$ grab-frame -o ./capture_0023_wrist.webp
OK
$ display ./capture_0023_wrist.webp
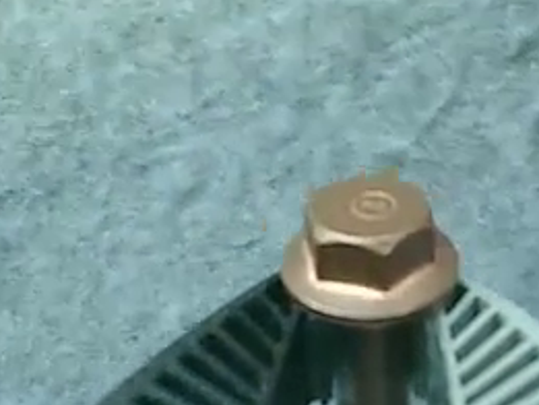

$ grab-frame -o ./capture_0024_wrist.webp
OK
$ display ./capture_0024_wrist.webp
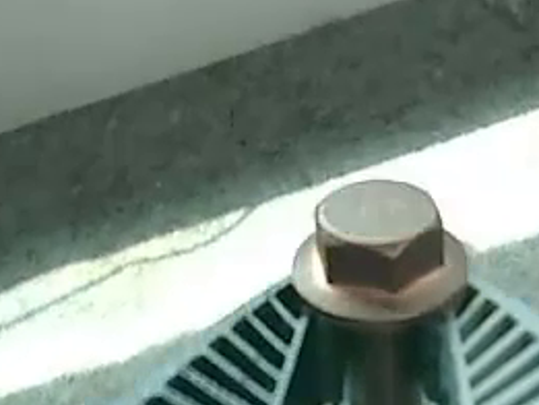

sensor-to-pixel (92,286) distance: 42.1 centimeters
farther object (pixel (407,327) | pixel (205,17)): pixel (205,17)
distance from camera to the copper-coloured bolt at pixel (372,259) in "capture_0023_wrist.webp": 10.5 centimeters
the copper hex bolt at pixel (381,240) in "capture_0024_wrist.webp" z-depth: 10.3 centimeters
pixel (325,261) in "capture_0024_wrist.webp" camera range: 10.8 centimeters
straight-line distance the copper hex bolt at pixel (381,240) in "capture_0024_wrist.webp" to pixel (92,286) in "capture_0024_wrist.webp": 33.2 centimeters
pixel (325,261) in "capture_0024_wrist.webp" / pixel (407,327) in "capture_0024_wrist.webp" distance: 1.2 centimeters
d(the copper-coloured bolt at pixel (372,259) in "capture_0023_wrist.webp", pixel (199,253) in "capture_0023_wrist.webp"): 20.1 centimeters
